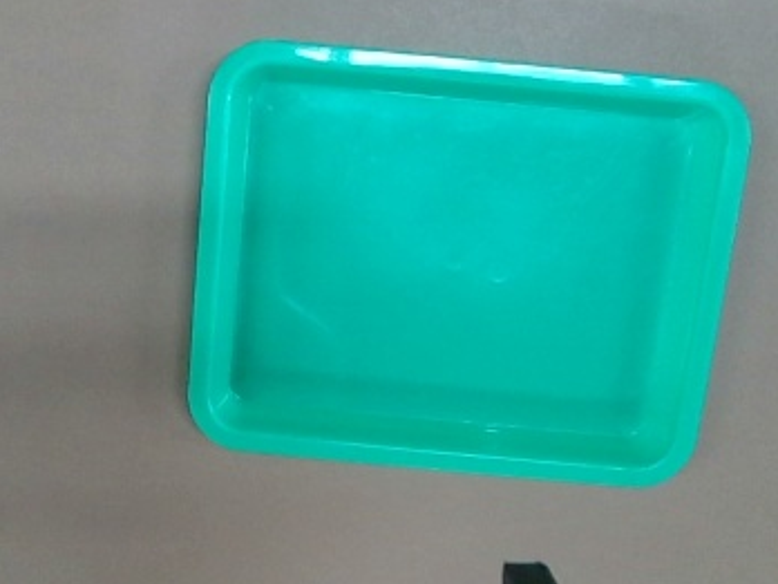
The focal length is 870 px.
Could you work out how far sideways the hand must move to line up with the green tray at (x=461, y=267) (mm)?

Right 118 millimetres

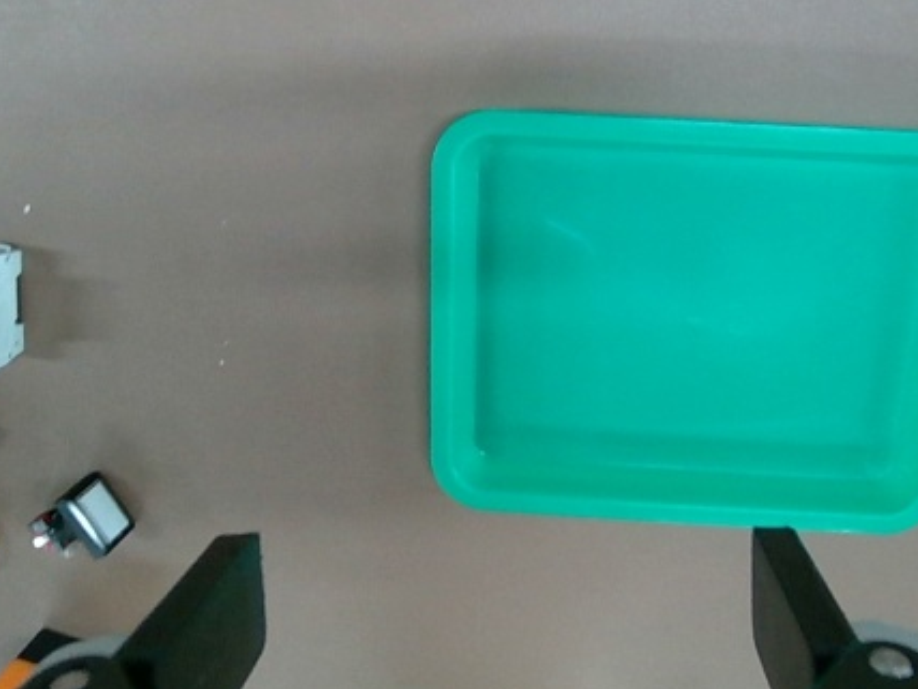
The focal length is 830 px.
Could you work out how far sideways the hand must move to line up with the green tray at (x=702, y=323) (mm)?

Right 104 millimetres

